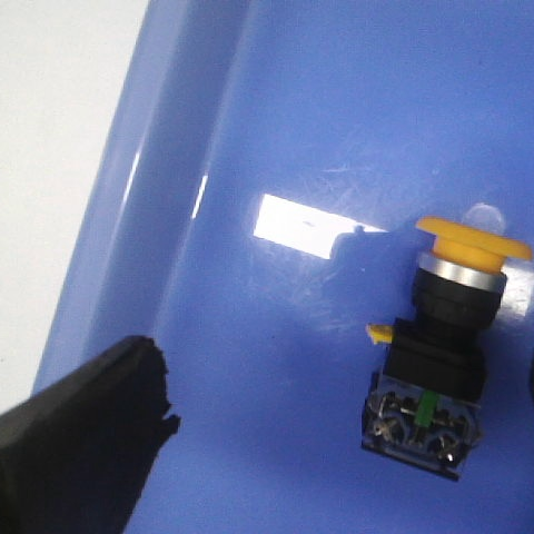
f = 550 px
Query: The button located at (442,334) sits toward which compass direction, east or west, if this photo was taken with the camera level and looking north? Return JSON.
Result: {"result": "east"}
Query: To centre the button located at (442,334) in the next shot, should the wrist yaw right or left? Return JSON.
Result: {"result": "right"}
